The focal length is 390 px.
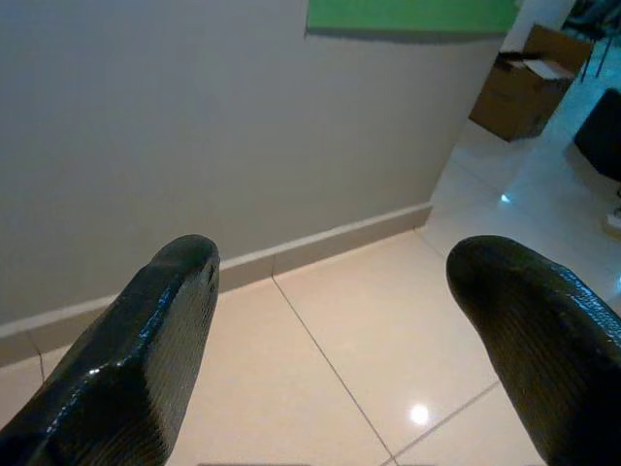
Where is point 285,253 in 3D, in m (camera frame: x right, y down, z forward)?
(-0.068, 0.060, 1.024)

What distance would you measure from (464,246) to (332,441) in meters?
0.811

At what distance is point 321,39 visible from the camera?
694 mm

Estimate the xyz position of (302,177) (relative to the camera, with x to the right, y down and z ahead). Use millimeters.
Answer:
(-22, -123, 897)

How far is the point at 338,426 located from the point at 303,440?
0.256 ft

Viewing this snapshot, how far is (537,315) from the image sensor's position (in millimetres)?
71

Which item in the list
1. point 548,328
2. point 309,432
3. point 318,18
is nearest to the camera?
point 548,328

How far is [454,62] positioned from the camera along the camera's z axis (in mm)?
901

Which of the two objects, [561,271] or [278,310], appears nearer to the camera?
[561,271]

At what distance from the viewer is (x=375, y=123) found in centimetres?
90.4

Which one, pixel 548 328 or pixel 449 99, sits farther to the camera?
pixel 449 99

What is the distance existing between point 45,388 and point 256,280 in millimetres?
987

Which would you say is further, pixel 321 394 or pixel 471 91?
pixel 471 91

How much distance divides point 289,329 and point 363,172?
43.2 centimetres

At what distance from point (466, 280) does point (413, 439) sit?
85.4cm

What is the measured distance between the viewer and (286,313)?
0.972 metres

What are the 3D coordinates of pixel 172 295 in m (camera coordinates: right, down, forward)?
(-0.025, 0.012, 0.070)

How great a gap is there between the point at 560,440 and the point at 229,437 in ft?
2.669

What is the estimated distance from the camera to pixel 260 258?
0.987m

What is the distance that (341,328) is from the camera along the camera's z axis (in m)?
0.964

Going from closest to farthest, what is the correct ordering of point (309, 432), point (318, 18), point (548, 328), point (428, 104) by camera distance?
point (548, 328), point (318, 18), point (309, 432), point (428, 104)

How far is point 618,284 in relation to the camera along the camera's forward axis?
1265 mm

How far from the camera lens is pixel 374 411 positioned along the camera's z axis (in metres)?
0.841
